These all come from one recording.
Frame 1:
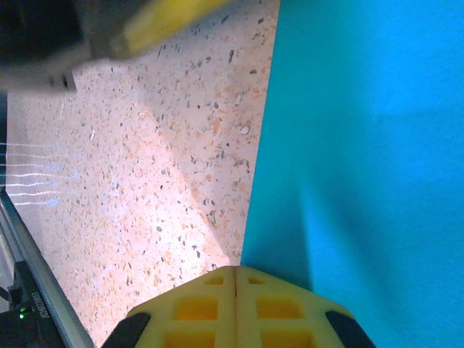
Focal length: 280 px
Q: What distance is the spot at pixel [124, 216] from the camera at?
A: 15.8 cm
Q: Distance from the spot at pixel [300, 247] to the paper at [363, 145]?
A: 3.2 cm
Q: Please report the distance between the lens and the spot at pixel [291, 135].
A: 7.9 cm
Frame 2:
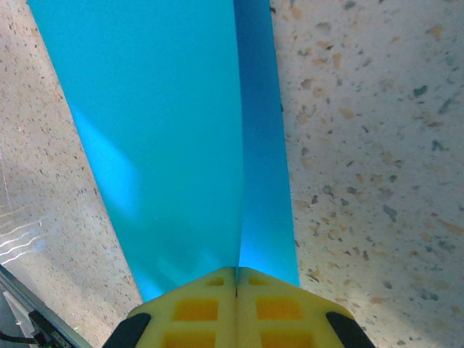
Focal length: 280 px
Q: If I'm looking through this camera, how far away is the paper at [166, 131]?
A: 9.9 cm
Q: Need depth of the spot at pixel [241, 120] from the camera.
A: 7.9 cm
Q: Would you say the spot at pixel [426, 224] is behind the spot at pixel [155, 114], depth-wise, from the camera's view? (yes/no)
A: no
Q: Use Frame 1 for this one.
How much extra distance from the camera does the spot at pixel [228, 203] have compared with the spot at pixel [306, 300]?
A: 3.2 cm
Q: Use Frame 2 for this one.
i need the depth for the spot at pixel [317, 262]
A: 8.4 cm
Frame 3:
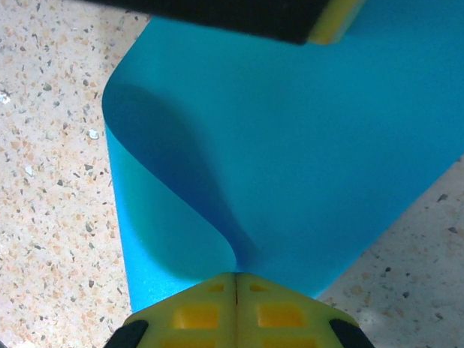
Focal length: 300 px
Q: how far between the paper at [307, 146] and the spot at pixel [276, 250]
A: 3.3 cm
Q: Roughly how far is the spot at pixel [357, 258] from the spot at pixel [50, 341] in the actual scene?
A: 14.6 cm
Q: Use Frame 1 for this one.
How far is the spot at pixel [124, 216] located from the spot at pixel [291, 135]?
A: 11.6 cm
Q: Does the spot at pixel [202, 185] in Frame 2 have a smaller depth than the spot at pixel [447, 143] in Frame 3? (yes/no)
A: no
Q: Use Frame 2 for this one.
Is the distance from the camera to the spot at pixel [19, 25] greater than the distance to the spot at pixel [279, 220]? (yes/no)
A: yes
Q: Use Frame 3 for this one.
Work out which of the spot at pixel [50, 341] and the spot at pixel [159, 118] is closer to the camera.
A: the spot at pixel [159, 118]
